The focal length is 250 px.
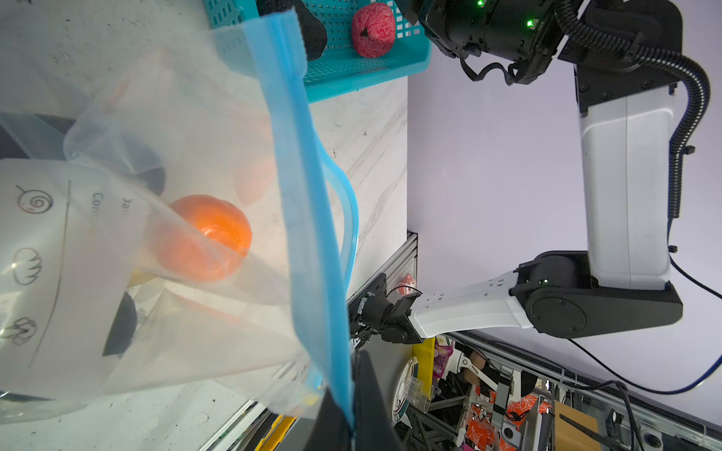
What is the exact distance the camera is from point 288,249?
0.10 meters

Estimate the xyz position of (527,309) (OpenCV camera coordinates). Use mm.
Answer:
(207, 98, 306)

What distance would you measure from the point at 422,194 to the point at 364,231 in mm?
288

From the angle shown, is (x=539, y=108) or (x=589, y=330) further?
(x=539, y=108)

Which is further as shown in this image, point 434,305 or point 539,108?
point 539,108

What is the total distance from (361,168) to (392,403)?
0.73m

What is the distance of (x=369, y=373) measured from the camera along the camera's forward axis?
0.263ft

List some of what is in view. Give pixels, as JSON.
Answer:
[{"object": "clear zip-top bag", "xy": [176, 241]}, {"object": "light-blue zipper", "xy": [308, 195]}]

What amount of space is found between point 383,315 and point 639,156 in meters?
0.43

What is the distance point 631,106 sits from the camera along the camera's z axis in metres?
0.20

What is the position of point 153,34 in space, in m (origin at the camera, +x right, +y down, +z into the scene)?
(-0.170, -0.148, 0.214)

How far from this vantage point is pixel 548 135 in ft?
1.79

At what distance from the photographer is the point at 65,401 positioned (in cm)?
20.4

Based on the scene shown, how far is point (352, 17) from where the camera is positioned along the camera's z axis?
404 mm

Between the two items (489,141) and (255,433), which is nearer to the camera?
(255,433)

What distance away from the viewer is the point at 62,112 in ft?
0.59

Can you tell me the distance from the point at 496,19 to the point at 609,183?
17.3cm

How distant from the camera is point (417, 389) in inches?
36.01
